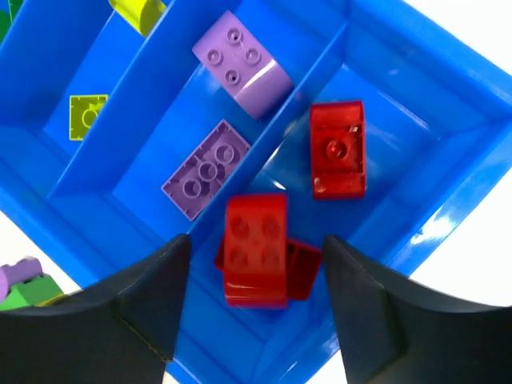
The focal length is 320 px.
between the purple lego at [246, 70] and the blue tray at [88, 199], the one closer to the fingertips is the purple lego.
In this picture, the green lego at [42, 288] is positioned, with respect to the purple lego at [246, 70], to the left.
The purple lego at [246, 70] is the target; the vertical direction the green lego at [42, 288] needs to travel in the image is up.
